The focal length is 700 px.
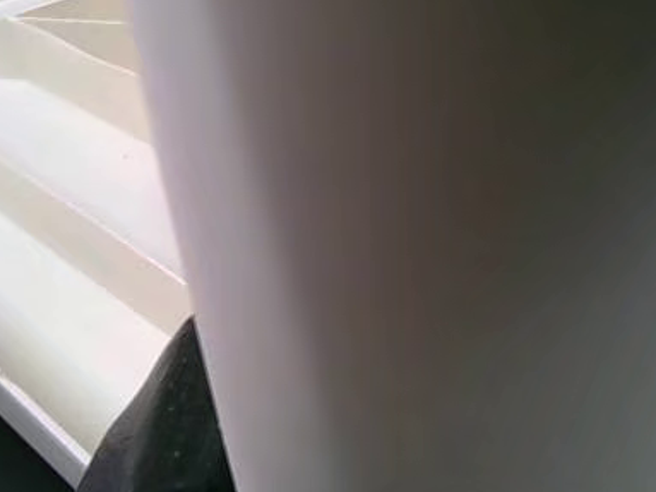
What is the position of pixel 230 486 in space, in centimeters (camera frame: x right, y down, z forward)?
(-0.9, 2.1, 6.2)

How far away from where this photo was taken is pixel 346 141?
48 mm

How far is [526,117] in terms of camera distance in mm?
45

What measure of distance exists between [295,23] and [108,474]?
1.62 inches

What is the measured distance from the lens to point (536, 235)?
49mm

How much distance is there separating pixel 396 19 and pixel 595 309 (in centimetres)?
2.6

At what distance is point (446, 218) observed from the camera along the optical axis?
49 millimetres

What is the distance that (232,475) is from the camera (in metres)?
0.06

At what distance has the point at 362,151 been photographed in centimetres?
4.8

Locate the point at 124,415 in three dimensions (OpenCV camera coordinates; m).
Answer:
(-0.019, 0.016, 0.067)

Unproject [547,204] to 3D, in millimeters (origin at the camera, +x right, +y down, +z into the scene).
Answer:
(15, -3, 48)

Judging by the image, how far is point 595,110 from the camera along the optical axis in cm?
4.4

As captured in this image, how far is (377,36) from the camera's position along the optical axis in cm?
4.4

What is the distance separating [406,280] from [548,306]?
0.01 meters

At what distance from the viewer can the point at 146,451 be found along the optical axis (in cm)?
6.2

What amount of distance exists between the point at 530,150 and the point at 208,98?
24mm
